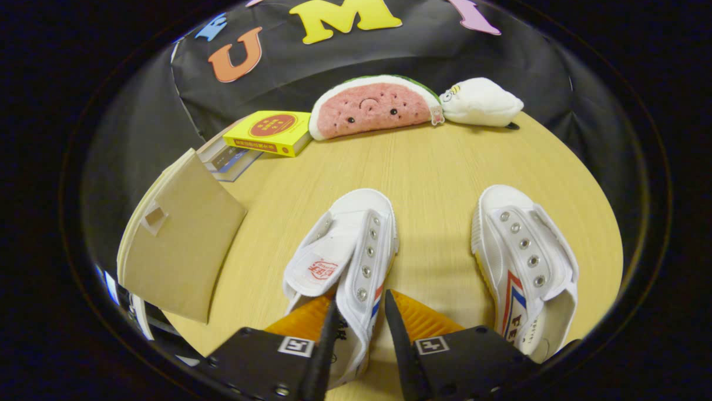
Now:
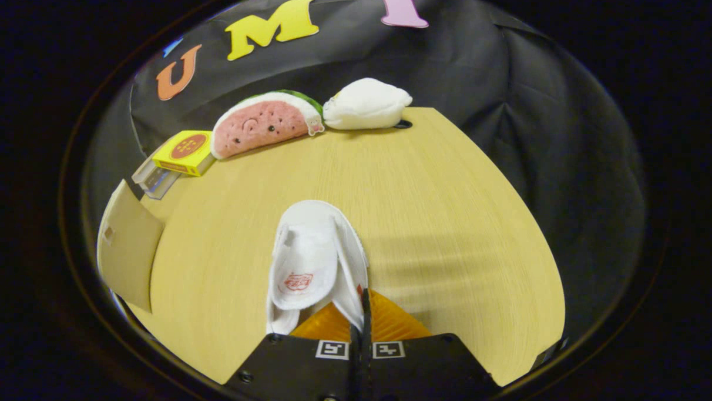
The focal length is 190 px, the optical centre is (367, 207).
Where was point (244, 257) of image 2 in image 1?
[423, 247]
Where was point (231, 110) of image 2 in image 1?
[339, 88]
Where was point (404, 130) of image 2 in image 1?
[517, 131]
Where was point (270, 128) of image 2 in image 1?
[392, 111]
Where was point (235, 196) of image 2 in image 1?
[369, 178]
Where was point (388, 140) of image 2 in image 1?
[507, 139]
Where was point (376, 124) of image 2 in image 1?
[496, 122]
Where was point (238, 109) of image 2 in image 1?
[351, 86]
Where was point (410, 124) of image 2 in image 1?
[517, 127]
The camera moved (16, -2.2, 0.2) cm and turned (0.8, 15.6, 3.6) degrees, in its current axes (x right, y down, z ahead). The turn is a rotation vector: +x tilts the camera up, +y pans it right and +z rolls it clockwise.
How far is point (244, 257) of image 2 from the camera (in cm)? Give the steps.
Same point in image 1: (423, 247)
Lens distortion: too large to triangulate
Depth by eye ≈ 18.9 cm
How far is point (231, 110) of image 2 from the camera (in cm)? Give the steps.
Same point in image 1: (339, 88)
Lens distortion: too large to triangulate
Depth by eye ≈ 29.7 cm
